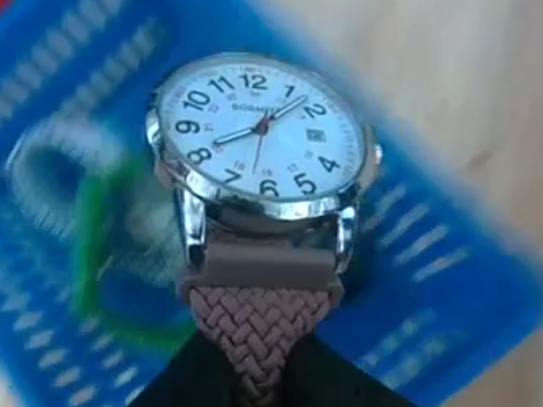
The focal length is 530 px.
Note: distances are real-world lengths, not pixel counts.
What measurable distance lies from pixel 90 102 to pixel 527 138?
14.7cm

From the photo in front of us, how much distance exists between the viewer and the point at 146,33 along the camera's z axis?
0.181 metres

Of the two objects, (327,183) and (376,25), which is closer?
(327,183)

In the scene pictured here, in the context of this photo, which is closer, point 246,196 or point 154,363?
point 246,196

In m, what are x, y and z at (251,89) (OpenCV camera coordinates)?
(-0.004, -0.021, 0.100)

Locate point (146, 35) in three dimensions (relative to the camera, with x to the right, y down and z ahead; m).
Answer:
(-0.043, -0.058, 0.181)

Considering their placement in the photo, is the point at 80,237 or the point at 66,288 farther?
the point at 66,288

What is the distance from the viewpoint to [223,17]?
0.148 meters

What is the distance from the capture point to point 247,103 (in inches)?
3.86

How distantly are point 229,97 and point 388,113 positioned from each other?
0.103 meters

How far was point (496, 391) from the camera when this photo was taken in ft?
0.554

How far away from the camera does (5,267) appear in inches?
6.25

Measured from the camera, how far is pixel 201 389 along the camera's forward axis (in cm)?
6.9

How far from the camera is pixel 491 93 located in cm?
18.7

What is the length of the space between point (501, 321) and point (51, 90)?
0.484ft

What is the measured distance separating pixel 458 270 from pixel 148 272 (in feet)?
0.273

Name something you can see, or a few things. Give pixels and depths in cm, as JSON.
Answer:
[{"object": "wristwatch", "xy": [264, 126], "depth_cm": 9.5}]

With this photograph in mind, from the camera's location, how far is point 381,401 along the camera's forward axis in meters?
0.069
